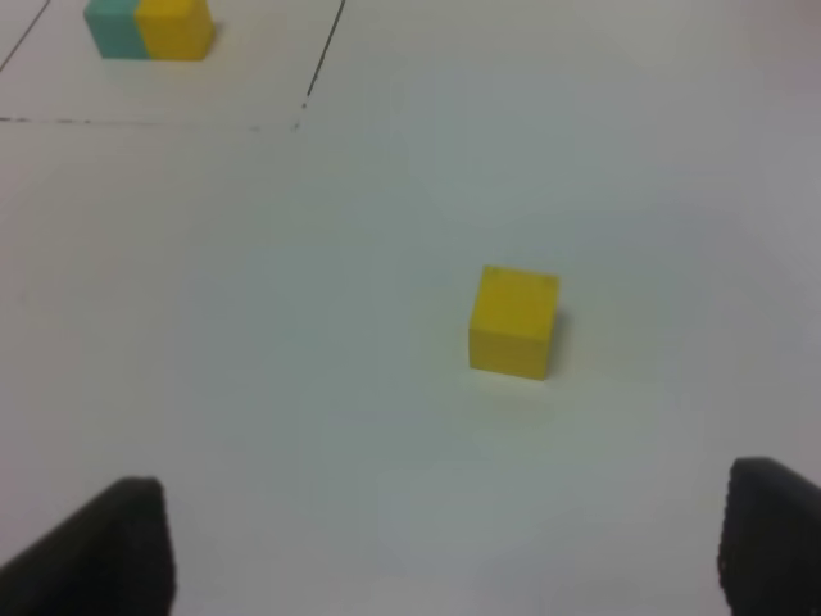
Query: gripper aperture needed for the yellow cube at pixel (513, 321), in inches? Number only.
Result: 1.6
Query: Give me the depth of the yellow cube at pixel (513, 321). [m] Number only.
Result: 0.388
